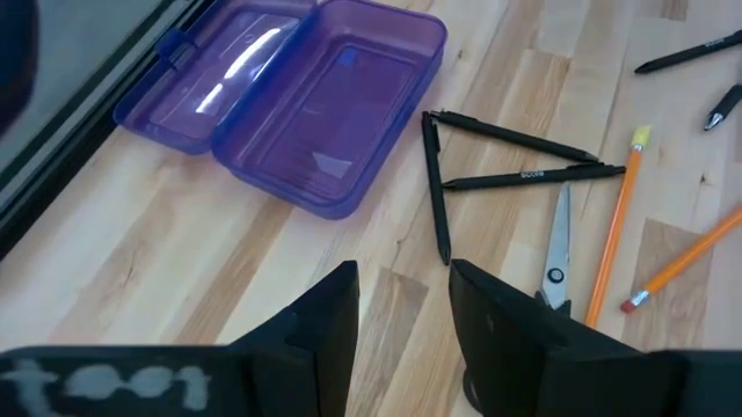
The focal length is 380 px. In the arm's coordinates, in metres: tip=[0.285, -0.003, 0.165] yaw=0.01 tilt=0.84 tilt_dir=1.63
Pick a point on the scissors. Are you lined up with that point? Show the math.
Scissors: pixel (554, 282)
Spot straight below the gripper: (405, 356)
Offset right in the image ~ 0.109 m
Offset up in the image ~ 0.047 m
Image right, in the arm's axes = (cos(yaw), sin(yaw)) = (cos(0.01), sin(0.01)) = (1.000, 0.010)
Image up, in the arm's axes = (-sin(yaw), cos(yaw)) = (-0.010, 1.000)
Move = offset right * image right + offset up * image up = 0.109 * (1.000, 0.010) + 0.047 * (-0.010, 1.000) = (0.109, 0.048) m
Target = tip + move = (0.285, -0.003) + (0.109, 0.048) = (0.394, 0.045) m
Distance to move = sqrt(0.109**2 + 0.048**2) = 0.119 m
Lined up (within 0.02 m)? 0.119 >= 0.02, so no
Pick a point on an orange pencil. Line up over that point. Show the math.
Orange pencil: pixel (661, 282)
Spot straight below the gripper: (405, 356)
Offset right in the image ~ 0.181 m
Offset up in the image ~ 0.044 m
Image right, in the arm's axes = (cos(yaw), sin(yaw)) = (cos(0.01), sin(0.01)) = (1.000, 0.010)
Image up, in the arm's axes = (-sin(yaw), cos(yaw)) = (-0.010, 1.000)
Move = offset right * image right + offset up * image up = 0.181 * (1.000, 0.010) + 0.044 * (-0.010, 1.000) = (0.181, 0.046) m
Target = tip + move = (0.285, -0.003) + (0.181, 0.046) = (0.466, 0.043) m
Distance to move = sqrt(0.181**2 + 0.046**2) = 0.187 m
Lined up before the move (within 0.02 m)? 0.187 >= 0.02, so no
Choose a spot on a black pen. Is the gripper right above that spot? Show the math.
Black pen: pixel (449, 117)
Spot straight below the gripper: (405, 356)
Offset right in the image ~ 0.048 m
Offset up in the image ~ 0.201 m
Image right, in the arm's axes = (cos(yaw), sin(yaw)) = (cos(0.01), sin(0.01)) = (1.000, 0.010)
Image up, in the arm's axes = (-sin(yaw), cos(yaw)) = (-0.010, 1.000)
Move = offset right * image right + offset up * image up = 0.048 * (1.000, 0.010) + 0.201 * (-0.010, 1.000) = (0.046, 0.201) m
Target = tip + move = (0.285, -0.003) + (0.046, 0.201) = (0.331, 0.198) m
Distance to move = sqrt(0.046**2 + 0.201**2) = 0.206 m
Lined up (within 0.02 m)? 0.206 >= 0.02, so no
